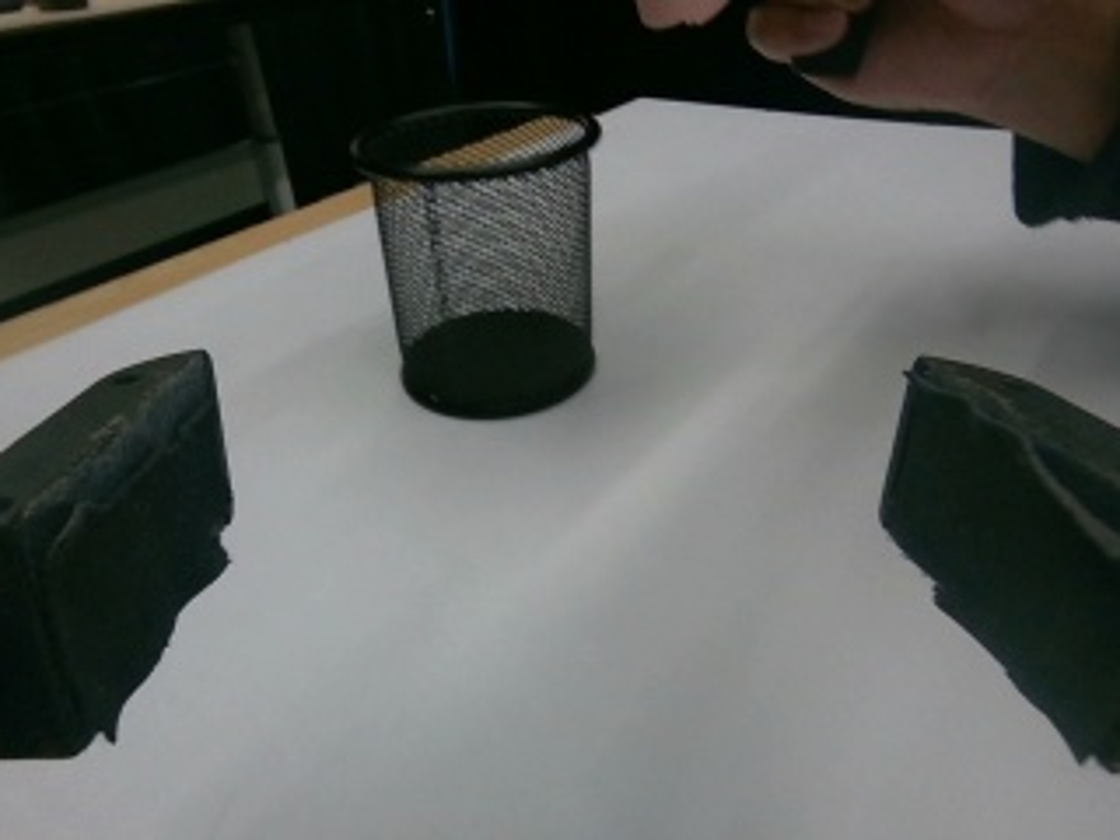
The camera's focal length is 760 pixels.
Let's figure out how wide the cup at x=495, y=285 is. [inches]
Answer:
3.0
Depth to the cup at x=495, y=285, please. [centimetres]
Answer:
27.0
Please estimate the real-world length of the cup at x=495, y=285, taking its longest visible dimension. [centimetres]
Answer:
12.5
